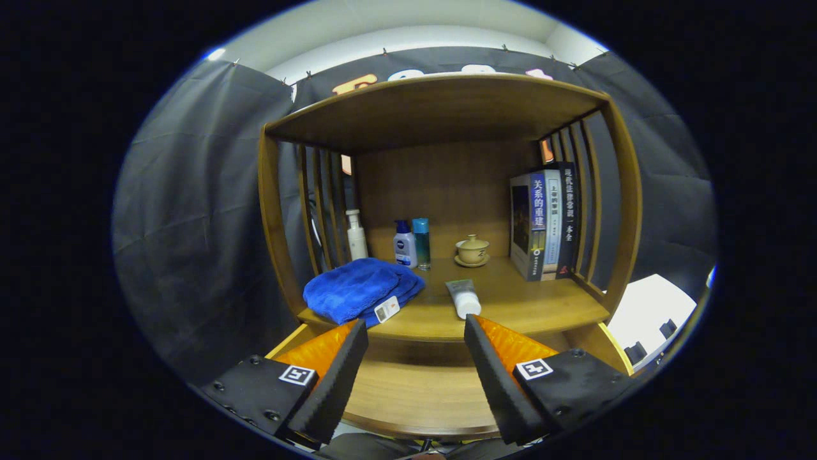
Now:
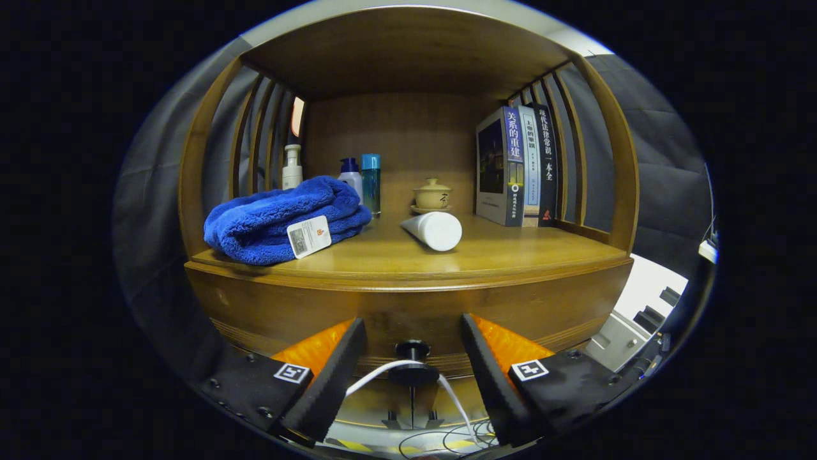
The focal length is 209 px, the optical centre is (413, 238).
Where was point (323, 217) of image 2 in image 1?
[394, 297]
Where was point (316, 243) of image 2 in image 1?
[391, 312]
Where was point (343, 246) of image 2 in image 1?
[408, 310]
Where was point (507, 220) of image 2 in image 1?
[529, 277]
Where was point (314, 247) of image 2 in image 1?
[390, 314]
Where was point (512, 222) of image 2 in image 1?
[533, 278]
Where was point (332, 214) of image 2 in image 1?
[399, 293]
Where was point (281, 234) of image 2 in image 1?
[370, 312]
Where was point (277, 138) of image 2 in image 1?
[337, 205]
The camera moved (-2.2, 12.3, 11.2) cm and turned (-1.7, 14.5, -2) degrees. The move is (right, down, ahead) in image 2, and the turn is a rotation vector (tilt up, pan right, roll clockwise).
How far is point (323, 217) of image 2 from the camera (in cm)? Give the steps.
In image 1: (394, 297)
Lens distortion: too large to triangulate
Estimated depth ≈ 20.5 cm
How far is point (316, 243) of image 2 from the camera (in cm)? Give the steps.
In image 1: (391, 312)
Lens distortion: too large to triangulate
Estimated depth ≈ 19.8 cm
